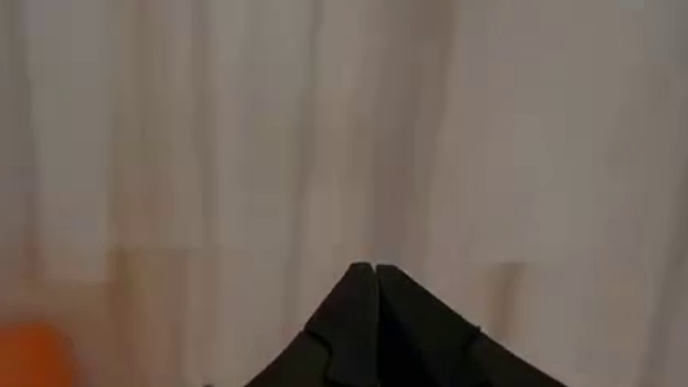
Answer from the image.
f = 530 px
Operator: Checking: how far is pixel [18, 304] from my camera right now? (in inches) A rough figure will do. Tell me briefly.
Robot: The range from the camera to pixel [18, 304] is 7in.
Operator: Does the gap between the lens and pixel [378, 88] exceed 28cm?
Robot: No.
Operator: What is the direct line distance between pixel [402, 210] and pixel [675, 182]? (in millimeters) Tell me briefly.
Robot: As the crow flies, pixel [402, 210] to pixel [675, 182] is 124mm.
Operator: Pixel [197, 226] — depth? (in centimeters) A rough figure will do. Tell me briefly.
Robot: Measured from the camera, pixel [197, 226] is 19cm away.
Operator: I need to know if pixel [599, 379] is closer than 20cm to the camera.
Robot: No.
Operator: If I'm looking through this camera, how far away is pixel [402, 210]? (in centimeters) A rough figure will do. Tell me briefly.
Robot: From where the picture was taken, pixel [402, 210] is about 20cm away.
